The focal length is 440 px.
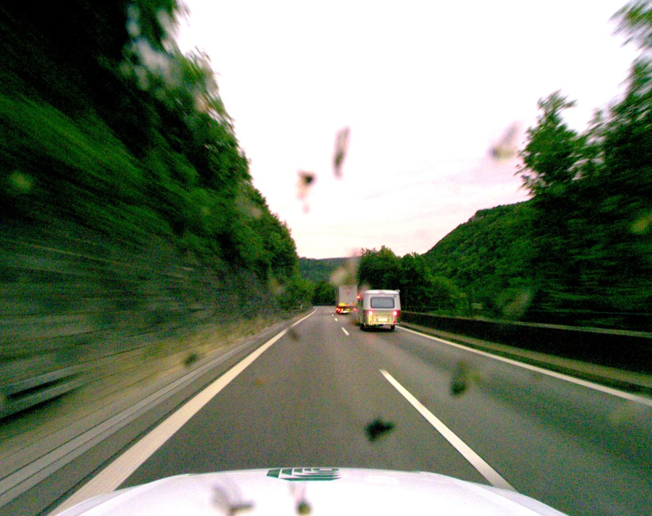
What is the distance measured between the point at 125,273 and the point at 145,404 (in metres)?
3.50

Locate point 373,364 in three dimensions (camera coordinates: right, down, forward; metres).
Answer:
(1.16, 2.64, 10.97)

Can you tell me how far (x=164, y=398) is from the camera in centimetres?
677

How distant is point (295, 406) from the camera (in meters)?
6.29

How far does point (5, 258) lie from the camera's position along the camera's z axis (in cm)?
545

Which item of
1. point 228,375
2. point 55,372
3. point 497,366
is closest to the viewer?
point 55,372

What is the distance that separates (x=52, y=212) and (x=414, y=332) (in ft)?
61.6

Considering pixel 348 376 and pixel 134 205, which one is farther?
pixel 134 205

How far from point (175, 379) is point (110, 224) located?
3532 millimetres

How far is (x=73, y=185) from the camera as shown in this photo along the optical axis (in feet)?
27.8

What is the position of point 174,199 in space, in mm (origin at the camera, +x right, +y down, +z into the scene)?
(-5105, -1898, 14598)

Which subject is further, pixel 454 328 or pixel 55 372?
pixel 454 328

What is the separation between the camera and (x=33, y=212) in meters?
6.64

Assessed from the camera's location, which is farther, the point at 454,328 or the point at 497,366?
the point at 454,328

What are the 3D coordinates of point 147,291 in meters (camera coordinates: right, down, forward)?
(-4.18, 0.78, 9.97)

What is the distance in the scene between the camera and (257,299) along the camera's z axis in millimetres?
27427

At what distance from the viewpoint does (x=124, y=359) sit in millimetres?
7455

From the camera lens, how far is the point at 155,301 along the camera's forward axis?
33.4 feet

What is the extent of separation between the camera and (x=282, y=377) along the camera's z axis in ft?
28.9

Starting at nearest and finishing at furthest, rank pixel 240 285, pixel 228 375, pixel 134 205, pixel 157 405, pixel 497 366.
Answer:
1. pixel 157 405
2. pixel 228 375
3. pixel 497 366
4. pixel 134 205
5. pixel 240 285

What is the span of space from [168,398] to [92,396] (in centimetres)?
116

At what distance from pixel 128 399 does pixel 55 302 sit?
1938 mm

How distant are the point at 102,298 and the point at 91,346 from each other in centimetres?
136
